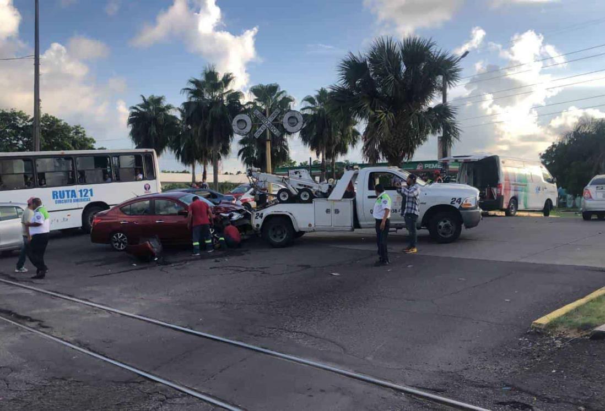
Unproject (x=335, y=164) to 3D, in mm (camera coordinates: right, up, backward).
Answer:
(2889, 3594, -46500)

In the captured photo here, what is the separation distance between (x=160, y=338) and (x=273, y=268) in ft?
14.4

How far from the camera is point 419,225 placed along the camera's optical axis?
13.4m

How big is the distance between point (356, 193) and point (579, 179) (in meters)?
37.7

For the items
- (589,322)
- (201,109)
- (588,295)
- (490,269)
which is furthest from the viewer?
(201,109)

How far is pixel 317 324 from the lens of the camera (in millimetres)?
6957

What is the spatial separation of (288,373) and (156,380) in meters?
1.32

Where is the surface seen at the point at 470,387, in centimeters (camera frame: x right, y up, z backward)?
(154, -167, -485)

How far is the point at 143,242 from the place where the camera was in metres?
12.3

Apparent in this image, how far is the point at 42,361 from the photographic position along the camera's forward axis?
19.5ft

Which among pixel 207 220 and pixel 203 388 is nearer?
pixel 203 388

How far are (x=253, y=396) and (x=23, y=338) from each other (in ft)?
12.6

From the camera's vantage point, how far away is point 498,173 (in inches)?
801

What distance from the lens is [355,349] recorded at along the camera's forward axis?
599 centimetres

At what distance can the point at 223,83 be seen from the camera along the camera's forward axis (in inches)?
1615

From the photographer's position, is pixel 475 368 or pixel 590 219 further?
pixel 590 219

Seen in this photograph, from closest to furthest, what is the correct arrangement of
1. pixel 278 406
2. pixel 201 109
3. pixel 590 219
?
1. pixel 278 406
2. pixel 590 219
3. pixel 201 109

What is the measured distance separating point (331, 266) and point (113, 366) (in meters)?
5.80

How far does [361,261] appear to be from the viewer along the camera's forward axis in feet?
36.9

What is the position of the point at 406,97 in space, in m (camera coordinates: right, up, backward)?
(4.11, 4.27, -20.75)

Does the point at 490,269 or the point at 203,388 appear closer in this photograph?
the point at 203,388

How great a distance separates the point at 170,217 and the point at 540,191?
16.1 meters

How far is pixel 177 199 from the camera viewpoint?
1366cm
